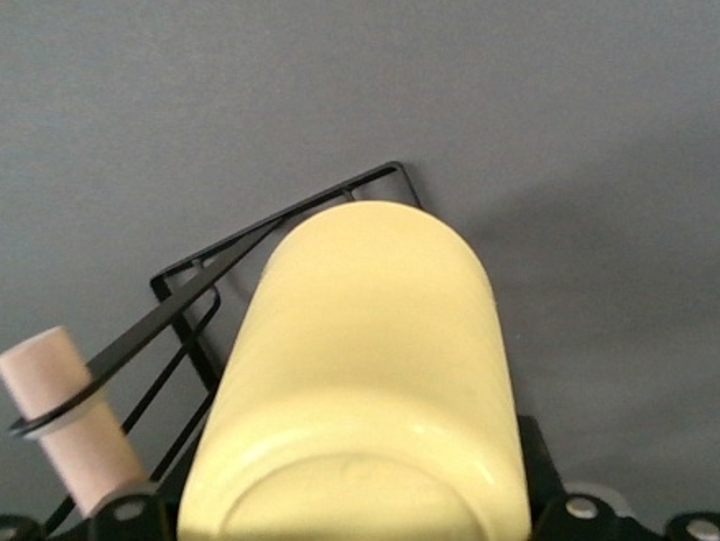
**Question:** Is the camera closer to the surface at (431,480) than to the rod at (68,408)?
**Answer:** yes

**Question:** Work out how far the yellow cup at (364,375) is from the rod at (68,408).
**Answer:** The vector from the yellow cup at (364,375) to the rod at (68,408) has a length of 6.6 cm.

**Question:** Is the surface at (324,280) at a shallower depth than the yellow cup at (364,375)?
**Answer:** no

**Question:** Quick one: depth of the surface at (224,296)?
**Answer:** The z-distance from the camera to the surface at (224,296) is 31.8 cm.

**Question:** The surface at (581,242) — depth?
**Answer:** In this image, the depth of the surface at (581,242) is roughly 29.0 cm.

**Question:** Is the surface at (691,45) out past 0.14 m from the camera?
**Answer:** yes

